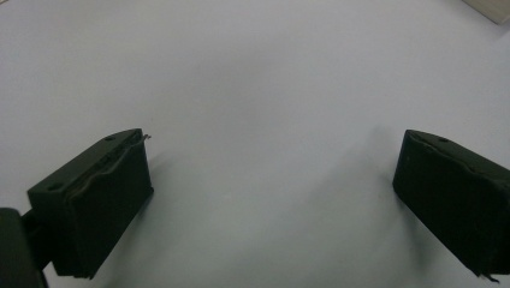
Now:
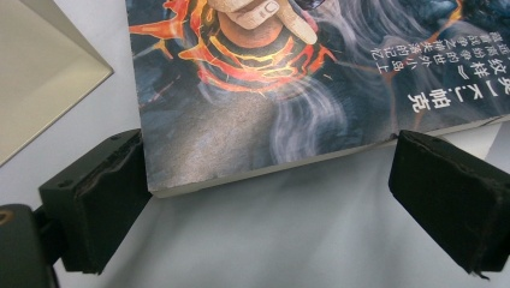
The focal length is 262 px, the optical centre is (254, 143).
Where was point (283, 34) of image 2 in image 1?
out of view
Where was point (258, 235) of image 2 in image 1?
[312, 29]
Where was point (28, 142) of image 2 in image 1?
out of view
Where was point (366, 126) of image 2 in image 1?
out of view
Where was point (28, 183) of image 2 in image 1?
out of view
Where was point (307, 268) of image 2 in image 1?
[349, 56]
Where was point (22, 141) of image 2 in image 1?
out of view
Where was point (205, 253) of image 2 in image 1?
[269, 31]
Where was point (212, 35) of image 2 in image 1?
out of view
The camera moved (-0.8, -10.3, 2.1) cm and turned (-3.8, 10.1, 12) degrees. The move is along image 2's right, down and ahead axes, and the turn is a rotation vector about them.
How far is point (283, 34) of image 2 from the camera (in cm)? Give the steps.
Same point in image 1: out of view, so can't triangulate
Depth by eye ~ 9.7 cm
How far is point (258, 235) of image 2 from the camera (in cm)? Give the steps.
Same point in image 1: (312, 29)
Lens distortion: small
With the camera's turn undone = (312, 29) rotated by (3.8, -10.1, -12) degrees = (239, 5)
Shift in y = 5 - 235 = -230 px
Pixels from centre = 5 - 143 = -138 px
Depth = (focal length * move down - pixels from centre * move ahead) / shift = (262 * (-10.3) - (-138) * 2.1) / (-230) = (-2698.6 - (-289.8)) / (-230) = -2408.8 / (-230) = 10.5 cm
